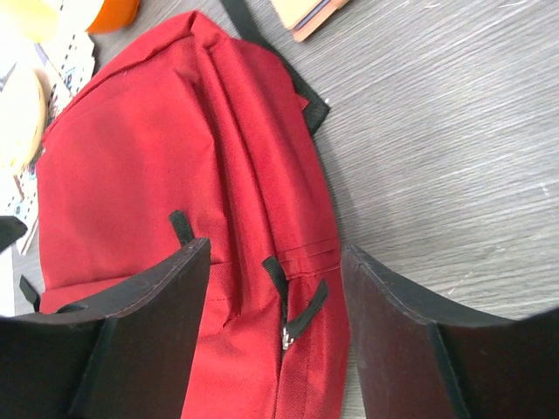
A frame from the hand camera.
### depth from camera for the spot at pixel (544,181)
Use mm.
about 191 millimetres

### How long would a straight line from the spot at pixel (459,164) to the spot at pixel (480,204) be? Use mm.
about 28 millimetres

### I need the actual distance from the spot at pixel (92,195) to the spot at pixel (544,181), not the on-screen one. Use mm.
about 324 millimetres

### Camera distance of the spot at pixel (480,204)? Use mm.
about 209 millimetres

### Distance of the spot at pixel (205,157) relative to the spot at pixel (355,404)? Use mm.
about 210 millimetres

